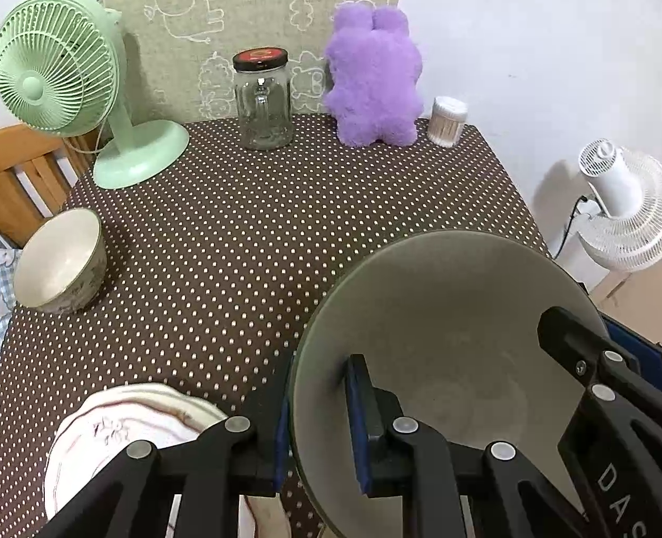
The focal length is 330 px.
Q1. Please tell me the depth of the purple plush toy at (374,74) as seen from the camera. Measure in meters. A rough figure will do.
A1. The depth is 0.37 meters.

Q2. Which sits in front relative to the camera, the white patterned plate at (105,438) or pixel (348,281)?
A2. The nearer one is pixel (348,281).

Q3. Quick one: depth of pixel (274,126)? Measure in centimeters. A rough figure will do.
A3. Roughly 40 centimeters.

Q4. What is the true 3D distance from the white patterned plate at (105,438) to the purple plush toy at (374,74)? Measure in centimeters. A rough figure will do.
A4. Estimated: 49 centimeters.

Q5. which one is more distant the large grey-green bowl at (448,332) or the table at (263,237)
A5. It would be the table.

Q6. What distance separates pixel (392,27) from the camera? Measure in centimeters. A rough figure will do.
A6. Approximately 36 centimeters.

